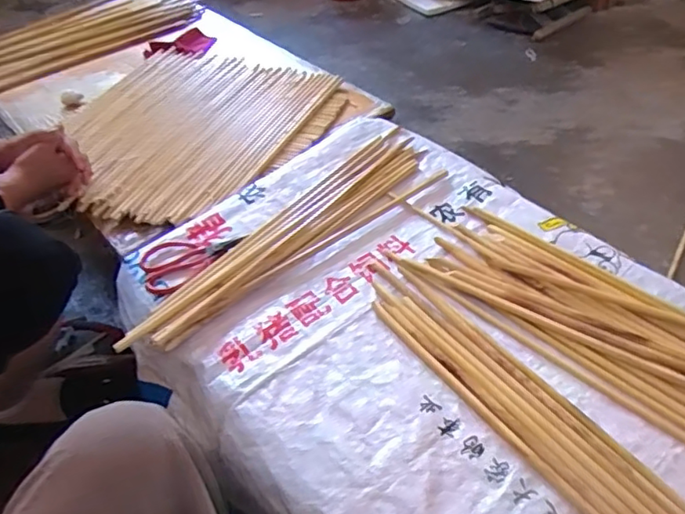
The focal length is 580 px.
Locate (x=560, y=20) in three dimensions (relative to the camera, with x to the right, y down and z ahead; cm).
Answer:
(61.5, -66.5, 155.5)

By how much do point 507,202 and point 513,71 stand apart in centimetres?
84.8

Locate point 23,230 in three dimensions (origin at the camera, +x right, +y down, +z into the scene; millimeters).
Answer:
(-344, -30, 649)

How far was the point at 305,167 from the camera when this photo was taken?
0.838 metres

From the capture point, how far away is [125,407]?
1.558 feet

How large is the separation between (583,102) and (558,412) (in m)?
1.046

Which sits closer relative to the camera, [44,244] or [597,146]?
[44,244]

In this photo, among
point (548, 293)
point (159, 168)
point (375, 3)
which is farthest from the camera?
point (375, 3)

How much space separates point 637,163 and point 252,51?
33.42 inches

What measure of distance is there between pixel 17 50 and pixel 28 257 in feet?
2.781

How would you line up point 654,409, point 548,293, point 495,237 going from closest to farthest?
point 654,409, point 548,293, point 495,237

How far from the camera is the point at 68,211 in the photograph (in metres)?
0.899

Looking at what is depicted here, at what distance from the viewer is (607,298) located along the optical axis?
2.005 ft

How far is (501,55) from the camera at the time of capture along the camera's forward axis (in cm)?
151.6

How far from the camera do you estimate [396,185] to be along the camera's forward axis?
0.788 metres

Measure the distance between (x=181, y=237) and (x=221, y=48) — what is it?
622mm

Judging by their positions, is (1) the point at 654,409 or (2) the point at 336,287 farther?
(2) the point at 336,287

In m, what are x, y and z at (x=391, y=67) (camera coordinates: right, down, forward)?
(0.133, -0.507, 1.513)

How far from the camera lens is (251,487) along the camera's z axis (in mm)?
555

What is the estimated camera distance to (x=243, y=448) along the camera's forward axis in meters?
0.565

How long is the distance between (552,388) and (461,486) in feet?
0.439

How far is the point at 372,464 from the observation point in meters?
0.531

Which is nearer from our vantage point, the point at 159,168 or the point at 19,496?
the point at 19,496
